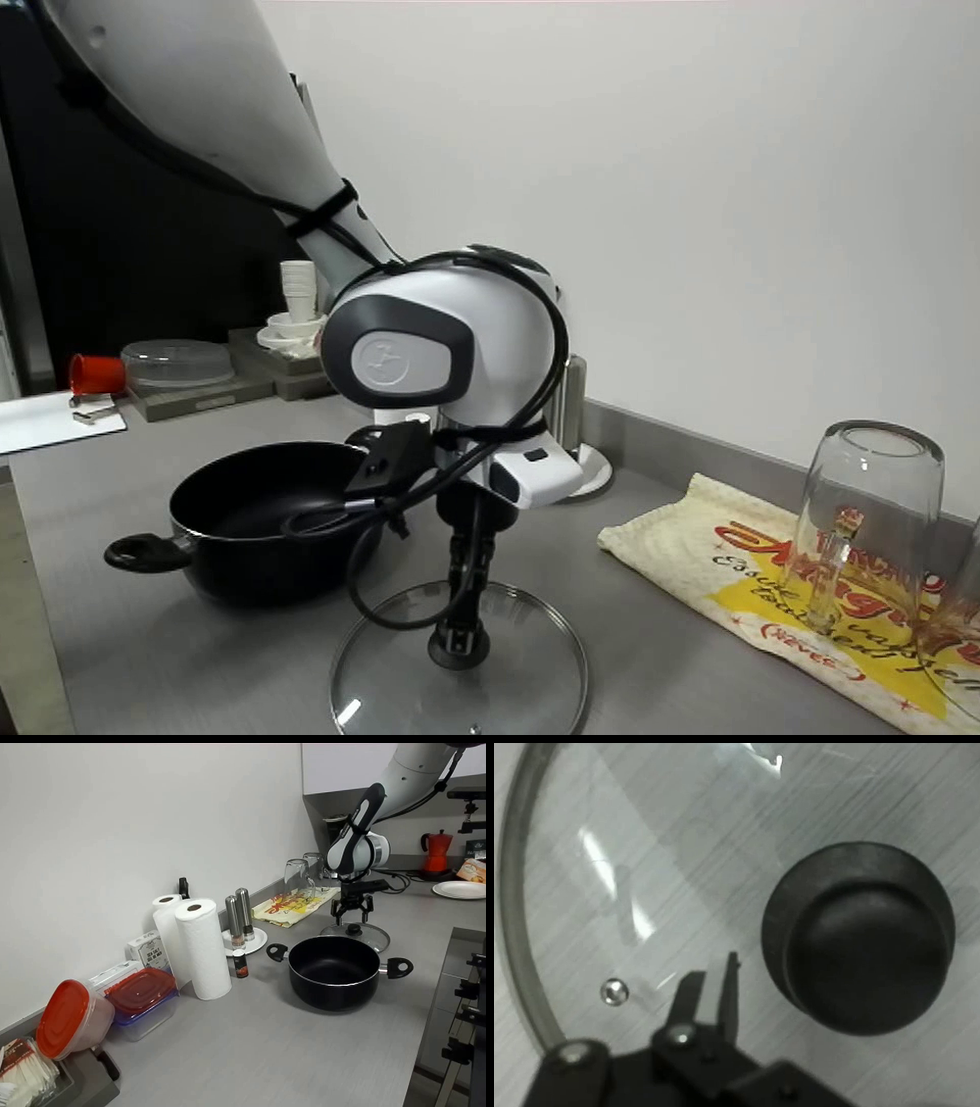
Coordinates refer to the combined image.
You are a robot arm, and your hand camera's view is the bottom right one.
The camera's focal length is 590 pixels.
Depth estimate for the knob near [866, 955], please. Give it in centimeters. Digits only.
15.4
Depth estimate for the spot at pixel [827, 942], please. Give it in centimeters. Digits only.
15.5
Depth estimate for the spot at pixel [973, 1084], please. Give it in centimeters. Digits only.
22.4
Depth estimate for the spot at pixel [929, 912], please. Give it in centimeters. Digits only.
15.4
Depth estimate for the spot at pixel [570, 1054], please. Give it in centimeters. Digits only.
10.9
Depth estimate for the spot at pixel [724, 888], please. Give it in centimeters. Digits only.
22.0
